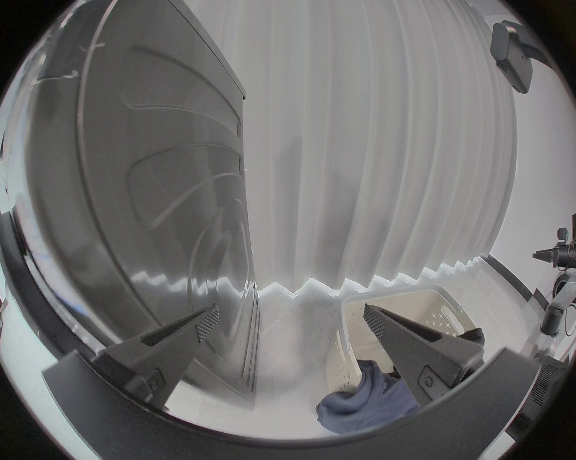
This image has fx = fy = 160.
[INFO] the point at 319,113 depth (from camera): 0.460 meters
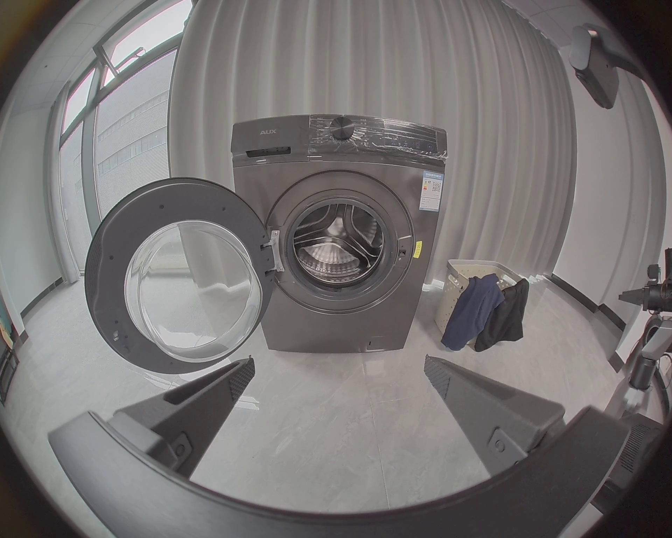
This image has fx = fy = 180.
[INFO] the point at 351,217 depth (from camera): 0.708 meters
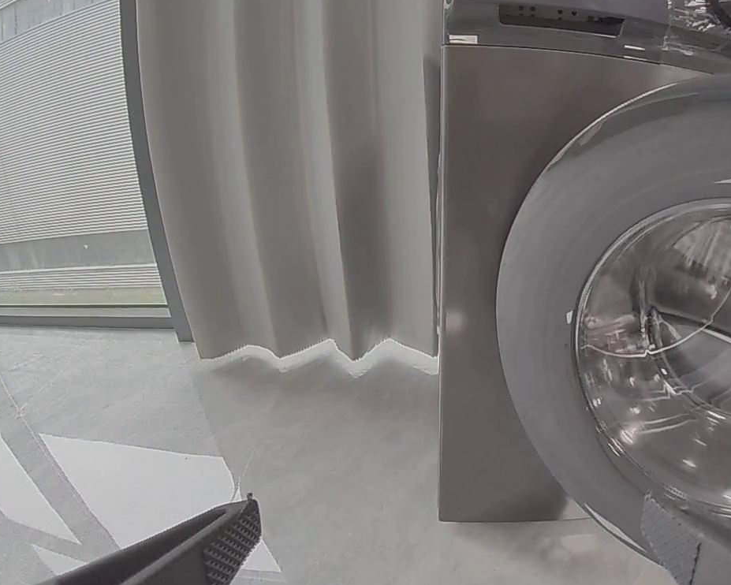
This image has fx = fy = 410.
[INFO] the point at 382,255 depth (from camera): 1.019 meters
